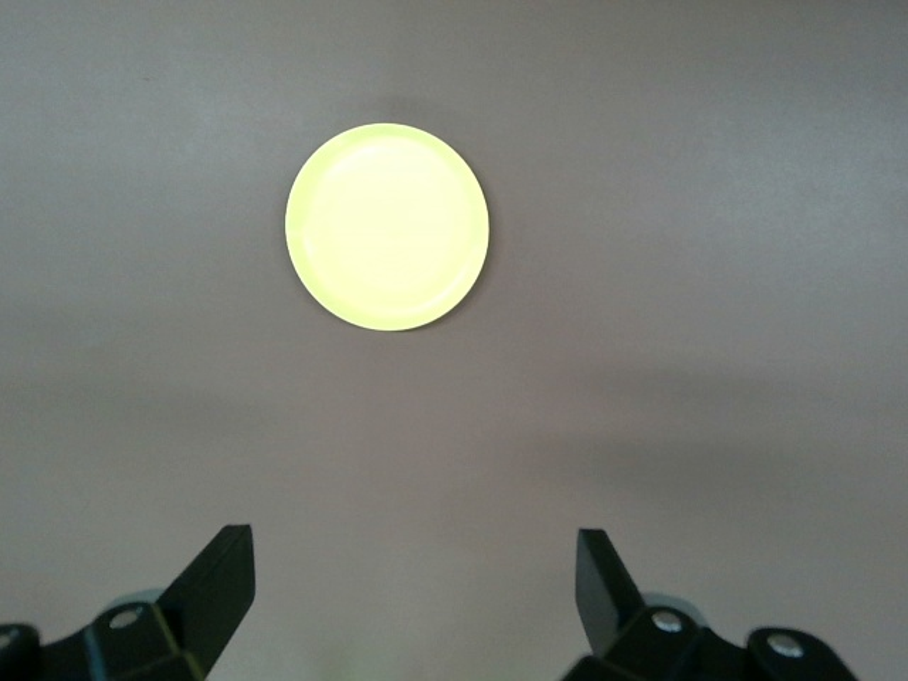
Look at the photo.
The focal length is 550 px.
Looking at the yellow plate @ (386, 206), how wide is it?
7.3 in
